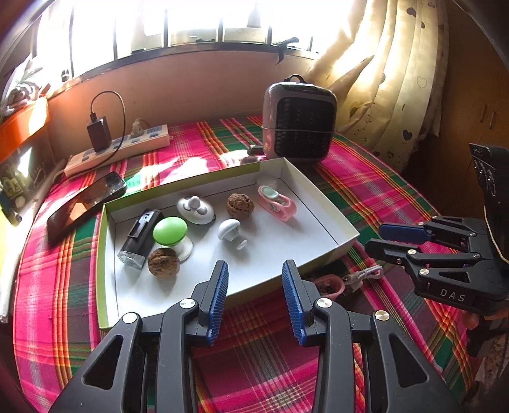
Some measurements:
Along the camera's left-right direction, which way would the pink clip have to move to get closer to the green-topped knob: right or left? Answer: Left.
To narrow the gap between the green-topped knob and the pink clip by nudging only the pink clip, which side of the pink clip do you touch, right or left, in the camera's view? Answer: Right.
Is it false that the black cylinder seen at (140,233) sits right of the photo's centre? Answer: Yes.
